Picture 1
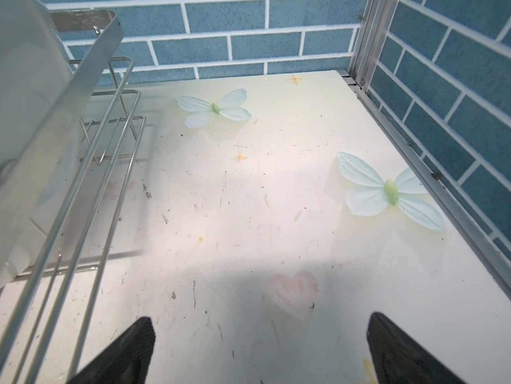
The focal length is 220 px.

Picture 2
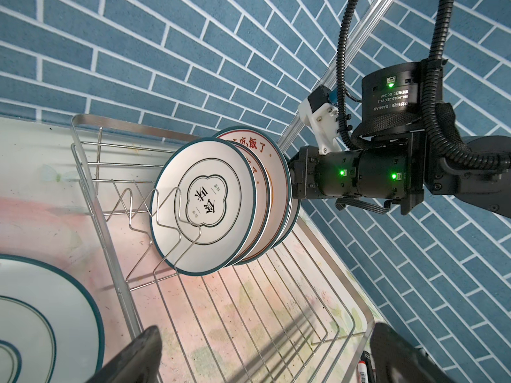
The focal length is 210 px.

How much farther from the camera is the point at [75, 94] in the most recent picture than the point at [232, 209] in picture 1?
19.6cm.

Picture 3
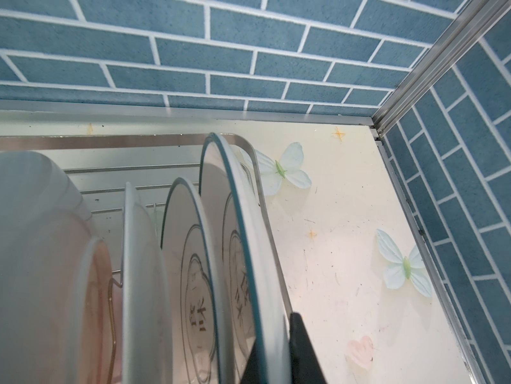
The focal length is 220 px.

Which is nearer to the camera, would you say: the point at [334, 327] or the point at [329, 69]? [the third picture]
The point at [334, 327].

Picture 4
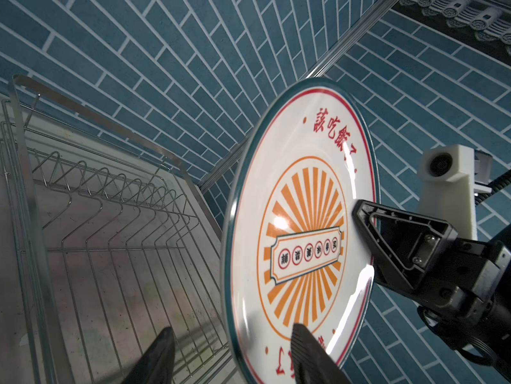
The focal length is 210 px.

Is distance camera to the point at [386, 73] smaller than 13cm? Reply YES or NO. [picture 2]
NO.

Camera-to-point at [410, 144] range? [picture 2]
19.9cm.

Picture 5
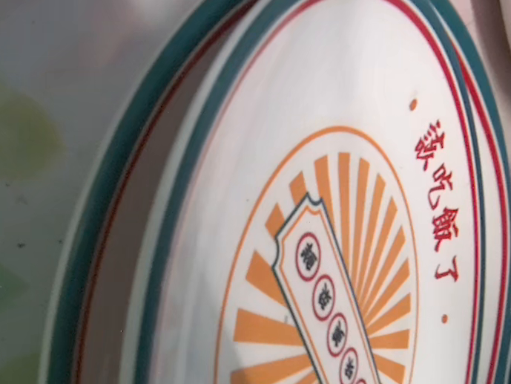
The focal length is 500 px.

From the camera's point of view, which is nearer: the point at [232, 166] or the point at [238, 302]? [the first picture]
The point at [238, 302].

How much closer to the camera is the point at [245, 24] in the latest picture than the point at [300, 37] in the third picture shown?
20.0cm.

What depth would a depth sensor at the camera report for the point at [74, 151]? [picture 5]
10.1cm.

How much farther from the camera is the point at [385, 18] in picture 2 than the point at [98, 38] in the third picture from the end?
34.3cm.

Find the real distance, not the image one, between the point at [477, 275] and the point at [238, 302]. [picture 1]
18.6cm.

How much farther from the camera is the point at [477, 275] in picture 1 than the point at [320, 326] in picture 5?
2.6cm.

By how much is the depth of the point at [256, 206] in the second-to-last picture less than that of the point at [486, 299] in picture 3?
19.2cm.

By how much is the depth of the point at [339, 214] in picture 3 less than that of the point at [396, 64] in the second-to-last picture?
40.8cm.

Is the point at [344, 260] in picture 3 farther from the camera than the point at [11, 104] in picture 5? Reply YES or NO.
YES.

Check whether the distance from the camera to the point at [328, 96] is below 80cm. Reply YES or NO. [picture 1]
YES.

